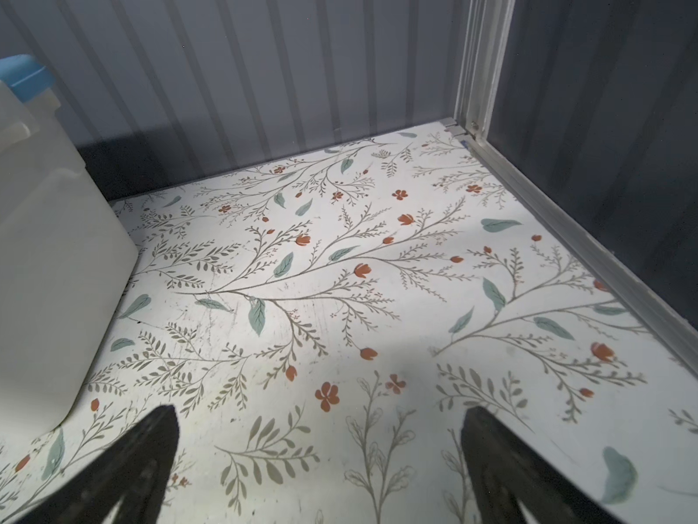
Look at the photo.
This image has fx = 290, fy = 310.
is the spot at pixel x=384, y=405 further away than 0.26 metres from cam
Options: Yes | No

No

is the spot at pixel x=29, y=361 further away than 0.082 metres from cam
Options: Yes | No

Yes

is the spot at pixel x=510, y=65 further away than 0.8 metres from cam
Options: No | Yes

No

is the spot at pixel x=665, y=142 further away than 0.11 metres from cam
Options: Yes | No

Yes

is the spot at pixel x=113, y=492 further away than 0.097 metres from cam
Options: Yes | No

No

is the spot at pixel x=312, y=121 further away than 1 metre from cam
Options: No | Yes

No

